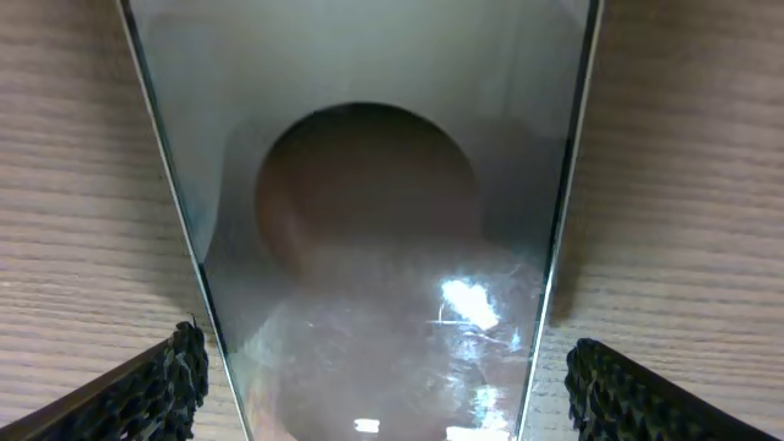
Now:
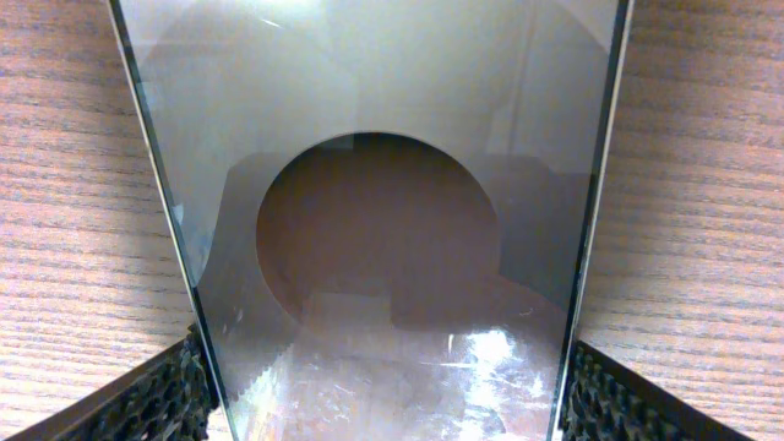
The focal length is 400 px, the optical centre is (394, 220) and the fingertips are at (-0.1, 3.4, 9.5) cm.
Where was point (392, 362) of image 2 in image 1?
[382, 320]
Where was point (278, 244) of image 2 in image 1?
[274, 214]
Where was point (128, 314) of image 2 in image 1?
[133, 276]
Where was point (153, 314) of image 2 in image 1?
[157, 276]
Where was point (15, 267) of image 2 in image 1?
[21, 231]
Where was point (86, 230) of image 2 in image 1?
[90, 196]
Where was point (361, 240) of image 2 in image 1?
[351, 205]
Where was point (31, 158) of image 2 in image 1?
[34, 125]
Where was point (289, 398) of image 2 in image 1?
[286, 353]
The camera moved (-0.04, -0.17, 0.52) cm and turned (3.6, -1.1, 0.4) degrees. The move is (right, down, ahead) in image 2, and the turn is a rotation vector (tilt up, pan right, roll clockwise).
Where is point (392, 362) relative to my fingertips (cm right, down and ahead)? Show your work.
Same point in image 1: (382, 320)
Lens distortion: small
Corrected for the turn = (382, 320) rotated by (-3.6, 1.1, -0.4) degrees = (390, 347)
Shift in y = 347 − 362 = -15 px
Pixels from centre = 347 − 220 = 127 px
Depth = (focal length × move down − pixels from centre × move ahead) / shift = (400 × (-0.17) − 127 × 0.52) / (-15) = (-68 − 66.04) / (-15) = -134.04 / (-15) = 8.9 cm
Right of the camera = (x − centre x) × depth / focal length = (392 − 394) × 8.9 / 400 = 0.0 cm
Down from the camera = (y − centre y) × depth / focal length = (362 − 220) × 8.9 / 400 = 3.2 cm
From the fingertips = (right, down, depth) − fingertips = (0.0, 3.2, 8.9) − (-0.1, 3.4, 9.5) = (0.1, -0.2, -0.6) cm
Between the fingers? yes
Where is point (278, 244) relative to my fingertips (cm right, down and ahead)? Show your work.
Same point in image 1: (274, 214)
Lens distortion: small
Corrected for the turn = (274, 214) rotated by (-3.6, 1.1, -0.4) degrees = (282, 240)
Shift in x = 282 − 278 = 4 px, too small to triangulate
Depth ≈ 7.6 cm
Right of the camera = (x − centre x) × depth / focal length = (278 − 394) × 7.6 / 400 = -2.2 cm
Down from the camera = (y − centre y) × depth / focal length = (244 − 220) × 7.6 / 400 = 0.5 cm
From the fingertips = (right, down, depth) − fingertips = (-2.2, 0.5, 7.6) − (-0.1, 3.4, 9.5) = (-2.1, -2.9, -1.9) cm
Between the fingers? no
